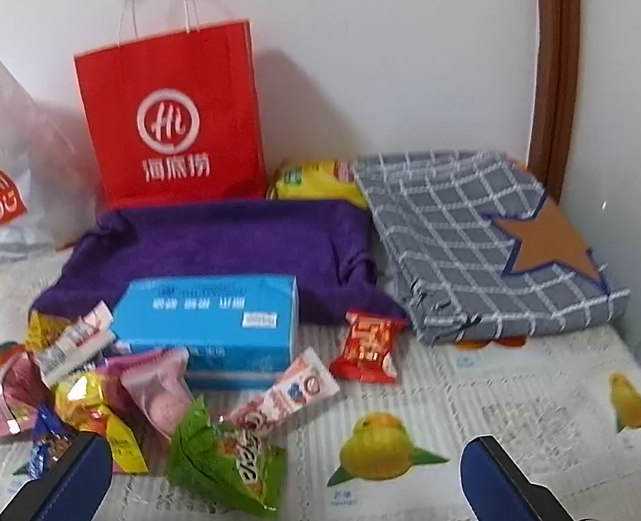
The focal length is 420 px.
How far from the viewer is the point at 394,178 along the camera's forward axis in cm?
57.9

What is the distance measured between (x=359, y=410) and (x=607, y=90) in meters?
0.576

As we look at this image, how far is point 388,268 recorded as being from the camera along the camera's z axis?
474mm

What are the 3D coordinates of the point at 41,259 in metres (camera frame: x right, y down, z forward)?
(-0.404, -0.013, 0.520)

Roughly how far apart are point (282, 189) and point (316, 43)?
0.234 m

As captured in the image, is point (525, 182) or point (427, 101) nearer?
point (525, 182)

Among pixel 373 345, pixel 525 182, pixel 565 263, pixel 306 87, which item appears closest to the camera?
pixel 373 345

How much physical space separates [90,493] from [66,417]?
0.663 feet

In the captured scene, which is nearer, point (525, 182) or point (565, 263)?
point (565, 263)

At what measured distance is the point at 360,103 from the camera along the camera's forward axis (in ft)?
2.058

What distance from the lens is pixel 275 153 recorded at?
0.658 metres

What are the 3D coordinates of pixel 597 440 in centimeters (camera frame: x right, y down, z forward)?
(22.9, 13.4, 26.5)

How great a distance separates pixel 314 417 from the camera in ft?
1.000

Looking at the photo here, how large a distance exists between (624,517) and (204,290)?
15.13 inches

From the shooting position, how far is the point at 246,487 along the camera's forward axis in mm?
217

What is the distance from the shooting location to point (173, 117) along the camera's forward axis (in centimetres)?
49.8

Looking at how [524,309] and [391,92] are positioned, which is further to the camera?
[391,92]

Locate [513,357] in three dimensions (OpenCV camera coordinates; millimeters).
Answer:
(179, 84, 352)

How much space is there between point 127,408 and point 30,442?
0.110 meters

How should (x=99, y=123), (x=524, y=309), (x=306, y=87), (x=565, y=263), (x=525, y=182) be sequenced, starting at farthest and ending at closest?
1. (x=306, y=87)
2. (x=525, y=182)
3. (x=99, y=123)
4. (x=565, y=263)
5. (x=524, y=309)

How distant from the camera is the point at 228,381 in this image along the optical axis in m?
0.320

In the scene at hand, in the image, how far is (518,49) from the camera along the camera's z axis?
0.585m

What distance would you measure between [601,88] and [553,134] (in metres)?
0.136
